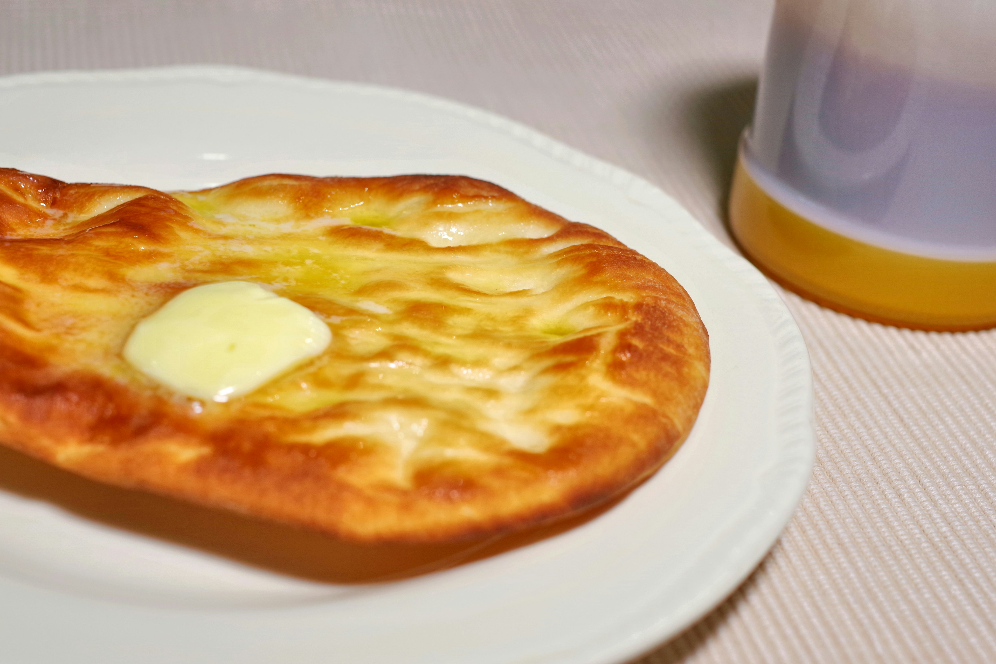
**Is the melting butter farther from the camera than pixel (261, 207), or is it the other way around?
(A) the melting butter (B) pixel (261, 207)**
(B) pixel (261, 207)

**From where this photo was taken, how far away is pixel (879, 185)?
(A) 0.230 meters (B) 0.329 meters**
(B) 0.329 meters

**Quick one: pixel (65, 428) nearer the lens than pixel (134, 173)?
(A) No (B) Yes**
(B) Yes

**Quick check: how far is the melting butter @ (224, 339) from pixel (65, 428)?
(A) 0.070 meters (B) 0.034 meters (C) 0.016 meters**
(B) 0.034 meters

